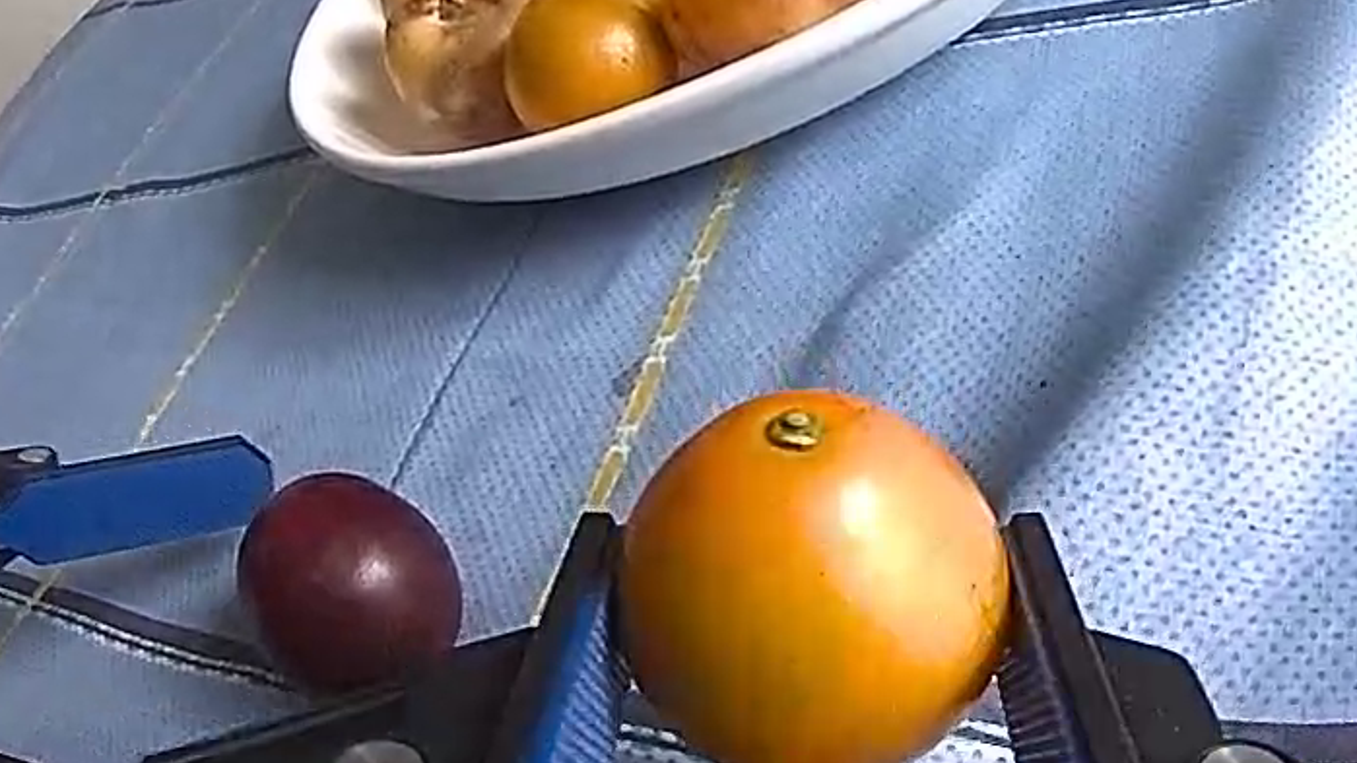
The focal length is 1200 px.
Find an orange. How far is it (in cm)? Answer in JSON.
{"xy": [812, 589], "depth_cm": 9.9}
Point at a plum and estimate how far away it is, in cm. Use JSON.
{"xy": [344, 573], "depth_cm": 17.3}
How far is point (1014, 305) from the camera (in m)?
0.202
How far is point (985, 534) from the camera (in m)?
0.110
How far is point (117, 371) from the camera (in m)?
0.312
